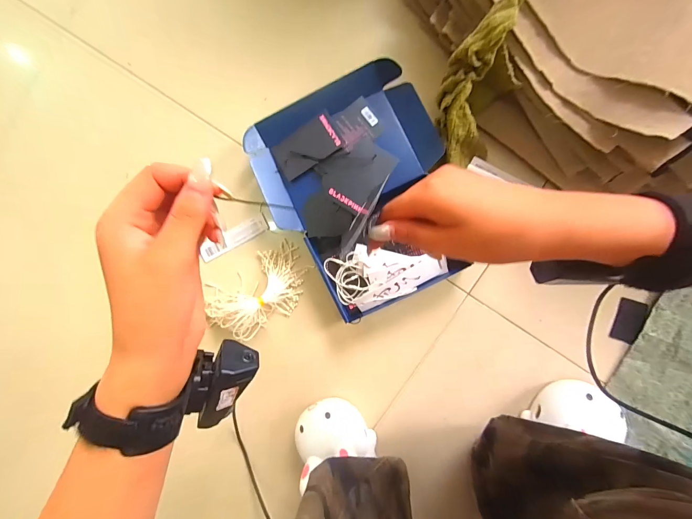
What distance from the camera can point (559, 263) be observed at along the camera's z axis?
0.215 meters

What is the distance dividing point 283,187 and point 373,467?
39.1 cm

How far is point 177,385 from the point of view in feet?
0.619

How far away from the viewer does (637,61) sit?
324 millimetres

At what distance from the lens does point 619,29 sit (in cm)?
33.7

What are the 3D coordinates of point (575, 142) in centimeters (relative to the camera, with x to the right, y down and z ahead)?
(28.9, -14.8, 37.5)

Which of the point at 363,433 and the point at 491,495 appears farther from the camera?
the point at 363,433

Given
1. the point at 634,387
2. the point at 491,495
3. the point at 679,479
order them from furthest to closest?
the point at 634,387, the point at 491,495, the point at 679,479

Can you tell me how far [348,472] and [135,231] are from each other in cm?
33.7

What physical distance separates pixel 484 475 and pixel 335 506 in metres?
0.224

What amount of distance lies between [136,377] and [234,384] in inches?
2.76

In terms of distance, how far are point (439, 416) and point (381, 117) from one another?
0.488m

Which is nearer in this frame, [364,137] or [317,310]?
[364,137]

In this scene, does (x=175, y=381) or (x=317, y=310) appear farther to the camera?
(x=317, y=310)

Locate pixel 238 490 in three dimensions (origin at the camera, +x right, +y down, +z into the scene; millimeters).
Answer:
(-207, 443, 569)

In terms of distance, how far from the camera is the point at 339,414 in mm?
439

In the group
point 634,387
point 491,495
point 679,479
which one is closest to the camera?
point 679,479

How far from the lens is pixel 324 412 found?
434 mm

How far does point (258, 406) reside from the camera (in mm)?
499

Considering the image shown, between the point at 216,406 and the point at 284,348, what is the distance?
0.866 feet

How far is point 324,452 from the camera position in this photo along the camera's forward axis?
1.354 feet

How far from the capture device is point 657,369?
42.8cm

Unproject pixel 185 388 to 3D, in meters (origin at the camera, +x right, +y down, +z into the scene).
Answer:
(-0.107, 0.086, 0.197)
